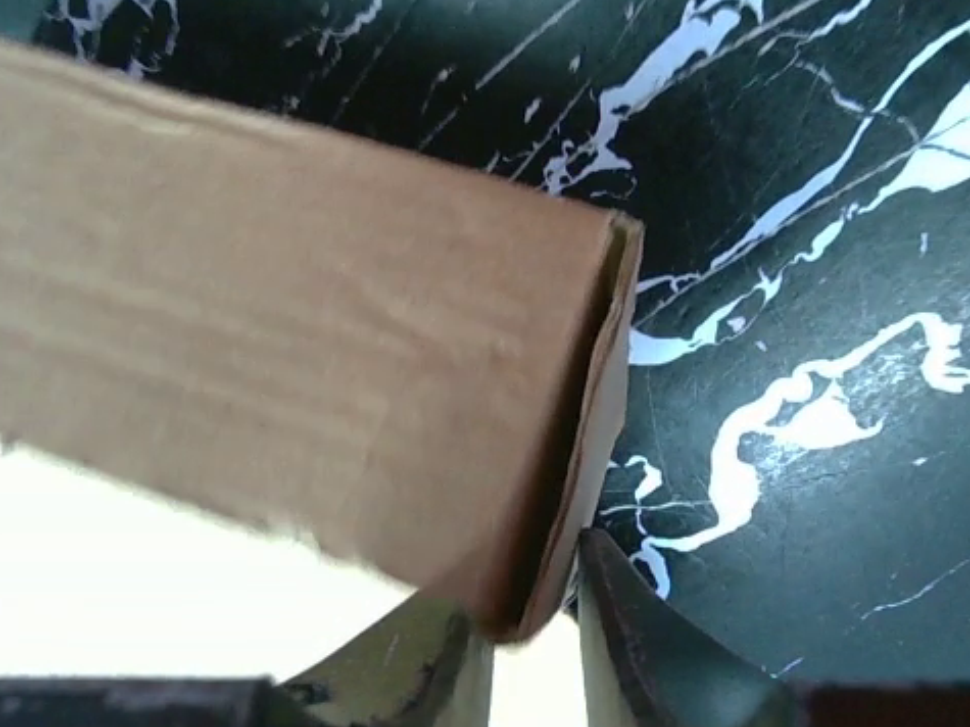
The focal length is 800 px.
Test item: indicate whether the cardboard at pixel (x=329, y=348) is located left or right of the gripper.
Answer: left
